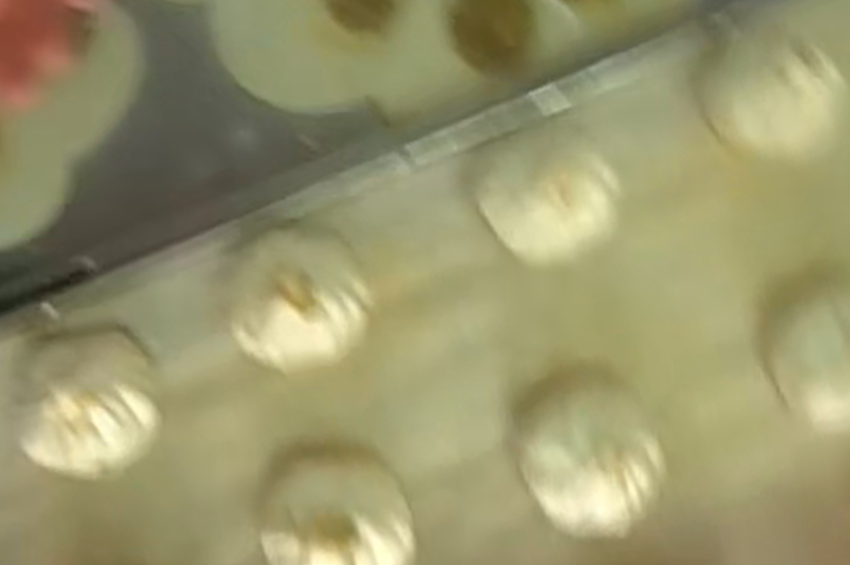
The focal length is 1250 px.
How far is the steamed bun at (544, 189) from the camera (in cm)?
47.7
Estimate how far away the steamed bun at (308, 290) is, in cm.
46.9
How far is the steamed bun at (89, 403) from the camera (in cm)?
46.0
